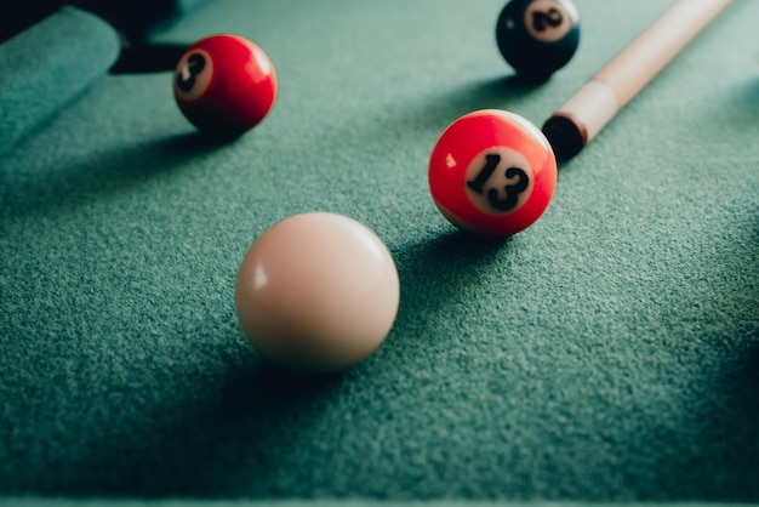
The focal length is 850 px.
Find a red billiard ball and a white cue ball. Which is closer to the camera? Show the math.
Red billiard ball: pixel (492, 172), depth ~ 23.1 cm
White cue ball: pixel (317, 292), depth ~ 19.4 cm
Comparison: 19.4 < 23.1
Closer: white cue ball
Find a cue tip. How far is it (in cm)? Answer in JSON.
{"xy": [565, 136], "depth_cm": 28.2}
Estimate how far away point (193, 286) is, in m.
0.24
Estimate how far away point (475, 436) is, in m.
0.20
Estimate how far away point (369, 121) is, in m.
0.32
